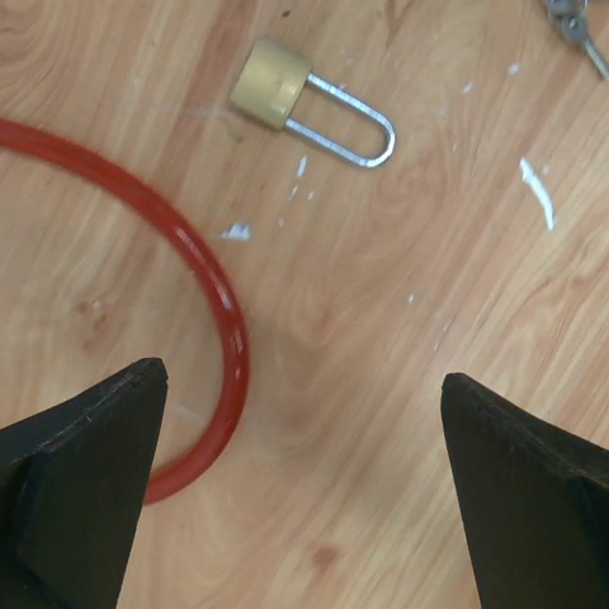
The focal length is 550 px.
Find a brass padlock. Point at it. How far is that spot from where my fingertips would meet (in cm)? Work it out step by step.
Where the fingertips would meet: at (301, 378), depth ≈ 14.9 cm
Brass padlock: at (277, 75), depth ≈ 22.8 cm
Forward = object depth − fingertip depth = 22.8 − 14.9 = 7.9 cm
Right of the fingertips ≈ -1.0 cm
Down from the fingertips ≈ -11.6 cm
Straight-line distance = √(forward² + right² + down²) = √(7.9² + (-1.0)² + (-11.6)²) = 14.1 cm
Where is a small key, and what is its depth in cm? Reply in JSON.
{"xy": [580, 32], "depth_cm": 22.9}
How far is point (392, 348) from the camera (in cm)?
26.2
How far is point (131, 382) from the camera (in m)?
0.124
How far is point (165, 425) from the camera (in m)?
0.275
